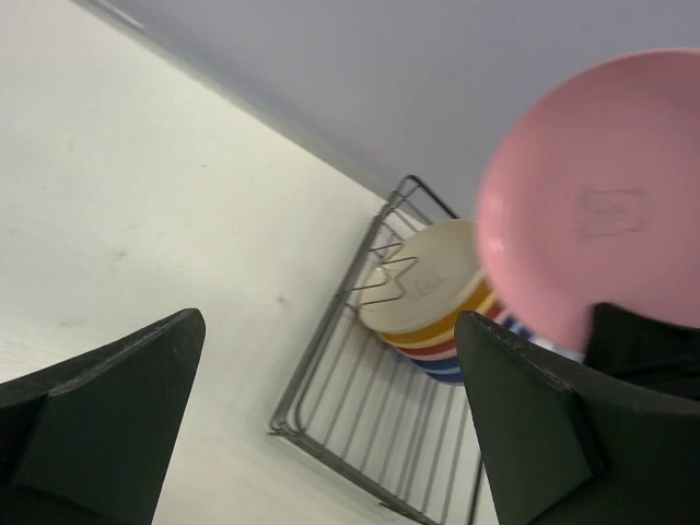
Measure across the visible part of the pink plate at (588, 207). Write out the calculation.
Actual span ≈ 16.5 cm
Edges: (588, 70), (588, 328)
Span in the image = 328 − 70 = 258 px
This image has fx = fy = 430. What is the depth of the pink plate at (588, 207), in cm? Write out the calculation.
Depth = focal length × actual span ÷ span in the image = 430 × 16.5 ÷ 258 = 27.5 cm
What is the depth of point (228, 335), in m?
0.495
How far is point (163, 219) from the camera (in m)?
0.500
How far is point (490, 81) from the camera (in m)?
0.568
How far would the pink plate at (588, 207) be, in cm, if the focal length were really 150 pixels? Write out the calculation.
Depth = focal length × actual span ÷ span in the image = 150 × 16.5 ÷ 258 = 9.6 cm
